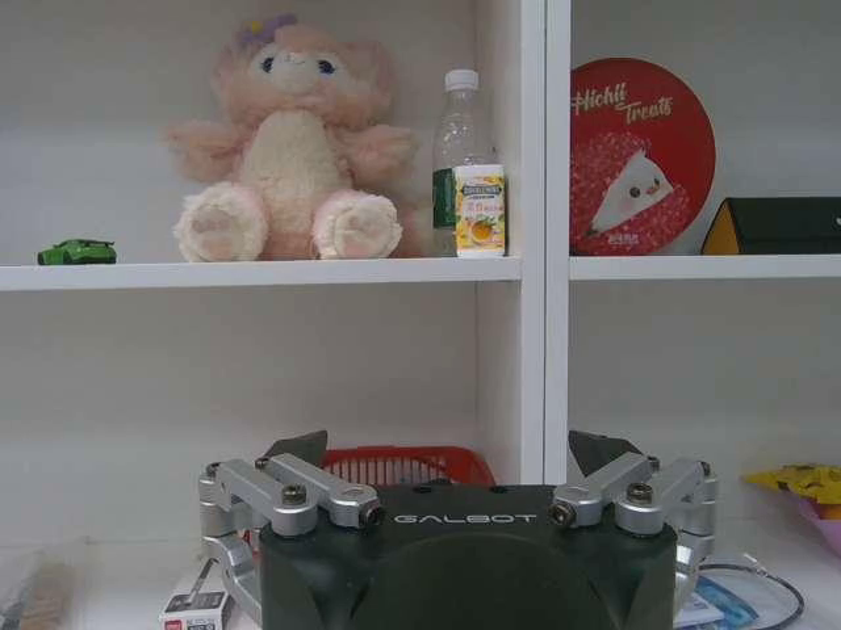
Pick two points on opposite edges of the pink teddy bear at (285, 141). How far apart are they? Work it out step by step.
Physical span ~ 23.8 cm
Opposite edges: (171, 144), (413, 139)
Span in pixels = sqrt((413 - 171)**2 + (144 - 139)**2) = 242 px
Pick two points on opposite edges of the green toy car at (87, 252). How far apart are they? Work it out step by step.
Physical span ~ 6.7 cm
Opposite edges: (40, 252), (114, 252)
Span in pixels = 114 - 40 = 74 px
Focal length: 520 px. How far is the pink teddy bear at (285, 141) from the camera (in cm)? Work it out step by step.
Depth = focal length * physical span / span in pixels = 520 * 23.8 / 242 = 51.1 cm
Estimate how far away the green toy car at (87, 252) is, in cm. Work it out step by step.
Depth = focal length * physical span / span in pixels = 520 * 6.7 / 74 = 47.1 cm
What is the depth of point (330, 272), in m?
0.395
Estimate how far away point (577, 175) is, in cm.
55.7
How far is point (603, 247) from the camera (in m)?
0.564
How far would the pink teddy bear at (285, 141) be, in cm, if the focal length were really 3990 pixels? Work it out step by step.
Depth = focal length * physical span / span in pixels = 3990 * 23.8 / 242 = 392.4 cm
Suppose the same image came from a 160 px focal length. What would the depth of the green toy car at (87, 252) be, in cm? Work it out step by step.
Depth = focal length * physical span / span in pixels = 160 * 6.7 / 74 = 14.5 cm
